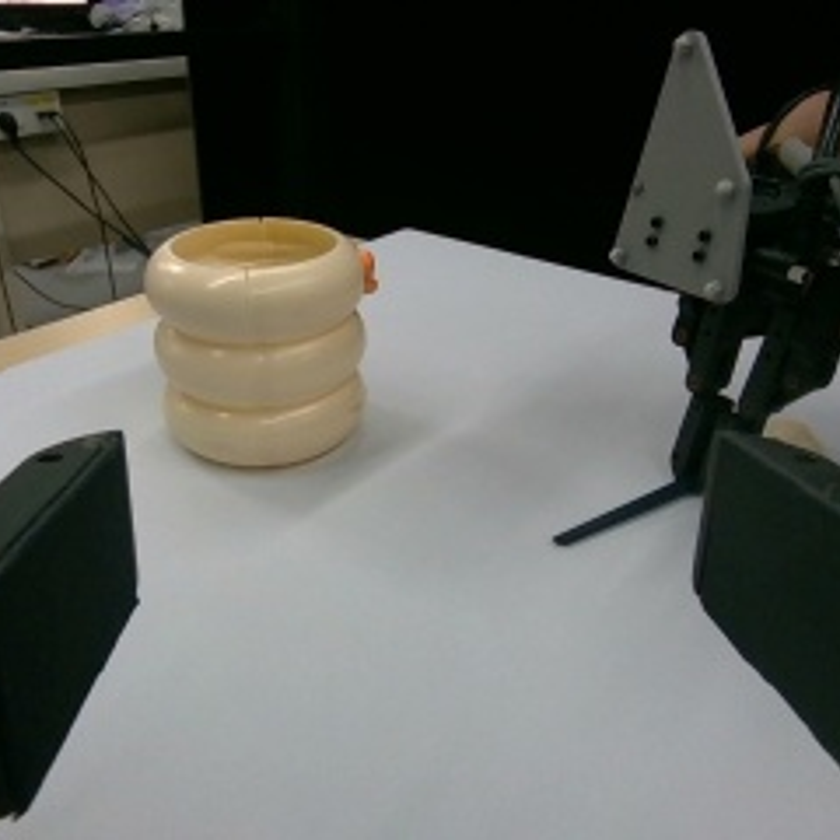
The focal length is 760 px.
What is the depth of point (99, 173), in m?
1.671
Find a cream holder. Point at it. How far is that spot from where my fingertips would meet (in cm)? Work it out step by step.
Where the fingertips would meet: pixel (421, 470), depth ≈ 11.4 cm
Cream holder: pixel (257, 281), depth ≈ 32.2 cm
Forward = object depth - fingertip depth = 32.2 - 11.4 = 20.8 cm
Right of the fingertips ≈ -5.2 cm
Down from the fingertips ≈ -6.6 cm
Total distance = √(forward² + right² + down²) = √(20.8² + (-5.2)² + (-6.6)²) = 22.4 cm
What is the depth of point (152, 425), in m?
0.408
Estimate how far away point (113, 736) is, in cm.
23.8
